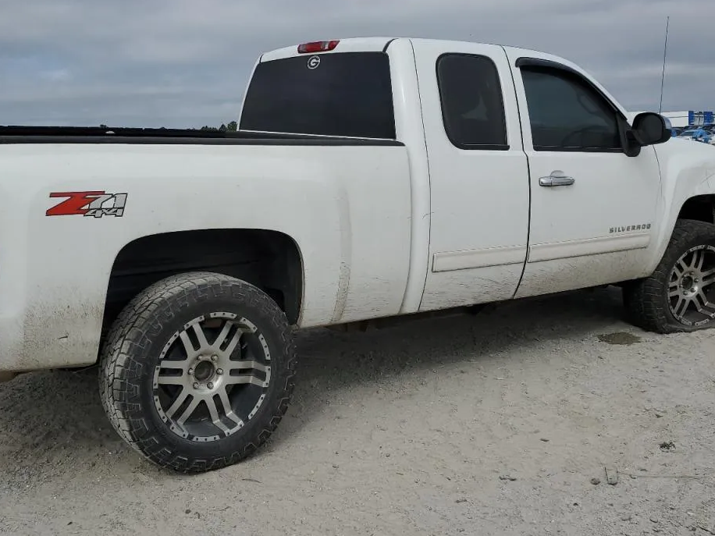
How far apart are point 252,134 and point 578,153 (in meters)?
2.01

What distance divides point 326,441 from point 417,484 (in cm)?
63

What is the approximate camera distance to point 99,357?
12.2ft

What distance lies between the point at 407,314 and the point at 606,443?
1.19 metres

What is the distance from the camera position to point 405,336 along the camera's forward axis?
19.5ft

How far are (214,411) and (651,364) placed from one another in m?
2.94

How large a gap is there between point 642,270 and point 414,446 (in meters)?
2.43

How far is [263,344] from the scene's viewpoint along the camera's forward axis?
3.75 meters

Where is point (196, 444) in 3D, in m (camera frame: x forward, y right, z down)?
(3.62, -0.71, 0.78)

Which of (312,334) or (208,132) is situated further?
(312,334)

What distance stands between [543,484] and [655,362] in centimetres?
202

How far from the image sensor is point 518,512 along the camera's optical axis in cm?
340

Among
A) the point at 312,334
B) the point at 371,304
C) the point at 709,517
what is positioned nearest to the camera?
the point at 709,517

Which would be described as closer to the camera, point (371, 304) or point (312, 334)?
point (371, 304)

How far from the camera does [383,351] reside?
5.61 meters

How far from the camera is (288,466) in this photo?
3.82m

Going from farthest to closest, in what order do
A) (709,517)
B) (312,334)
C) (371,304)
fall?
(312,334) > (371,304) > (709,517)

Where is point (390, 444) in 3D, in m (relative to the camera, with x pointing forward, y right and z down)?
(4.09, 0.16, 0.87)

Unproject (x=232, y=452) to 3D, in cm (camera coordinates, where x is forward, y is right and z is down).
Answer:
(372, -57, 84)

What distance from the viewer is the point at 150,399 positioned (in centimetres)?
345

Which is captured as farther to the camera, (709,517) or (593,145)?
(593,145)

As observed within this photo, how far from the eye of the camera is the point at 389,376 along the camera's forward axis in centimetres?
513

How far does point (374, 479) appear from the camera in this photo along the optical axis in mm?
3697
